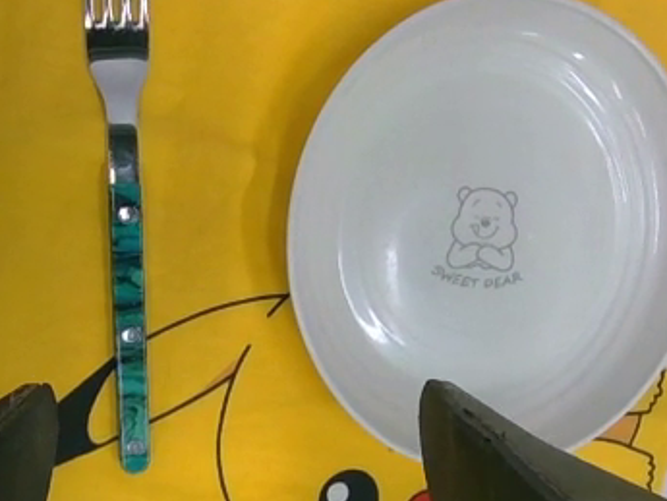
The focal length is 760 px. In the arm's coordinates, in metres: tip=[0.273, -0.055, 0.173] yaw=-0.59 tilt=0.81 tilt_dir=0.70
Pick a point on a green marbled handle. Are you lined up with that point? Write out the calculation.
Green marbled handle: pixel (124, 136)
Spot straight below the gripper: (131, 315)
Offset right in the picture ≈ -0.002 m
Offset up in the picture ≈ 0.067 m
Picture right, in the arm's axes = (cos(yaw), sin(yaw)) = (cos(-0.59), sin(-0.59)) = (0.831, -0.556)
Picture up, in the arm's axes = (-sin(yaw), cos(yaw)) = (0.556, 0.831)
Move = offset right × picture right + offset up × picture up = -0.002 × (0.831, -0.556) + 0.067 × (0.556, 0.831) = (0.036, 0.057) m
New position = tip + move = (0.273, -0.055) + (0.036, 0.057) = (0.309, 0.002) m
Length of the move = √(0.036² + 0.057²) = 0.067 m
Lined up (within 0.02 m)? 0.067 ≥ 0.02, so no
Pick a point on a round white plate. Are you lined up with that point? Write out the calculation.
Round white plate: pixel (497, 207)
Spot straight below the gripper: (131, 315)
Offset right in the picture ≈ 0.160 m
Offset up in the picture ≈ 0.041 m
Picture right, in the arm's axes = (cos(yaw), sin(yaw)) = (cos(-0.59), sin(-0.59)) = (0.831, -0.556)
Picture up, in the arm's axes = (-sin(yaw), cos(yaw)) = (0.556, 0.831)
Move = offset right × picture right + offset up × picture up = 0.160 × (0.831, -0.556) + 0.041 × (0.556, 0.831) = (0.156, -0.055) m
New position = tip + move = (0.273, -0.055) + (0.156, -0.055) = (0.429, -0.110) m
Length of the move = √(0.156² + (-0.055)²) = 0.165 m
Lined up (within 0.02 m)? 0.165 ≥ 0.02, so no
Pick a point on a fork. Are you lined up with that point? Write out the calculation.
Fork: pixel (118, 37)
Spot straight below the gripper: (131, 315)
Offset right in the picture ≈ -0.003 m
Offset up in the picture ≈ 0.104 m
Picture right, in the arm's axes = (cos(yaw), sin(yaw)) = (cos(-0.59), sin(-0.59)) = (0.831, -0.556)
Picture up, in the arm's axes = (-sin(yaw), cos(yaw)) = (0.556, 0.831)
Move = offset right × picture right + offset up × picture up = -0.003 × (0.831, -0.556) + 0.104 × (0.556, 0.831) = (0.055, 0.088) m
New position = tip + move = (0.273, -0.055) + (0.055, 0.088) = (0.328, 0.033) m
Length of the move = √(0.055² + 0.088²) = 0.104 m
Lined up (within 0.02 m)? 0.104 ≥ 0.02, so no
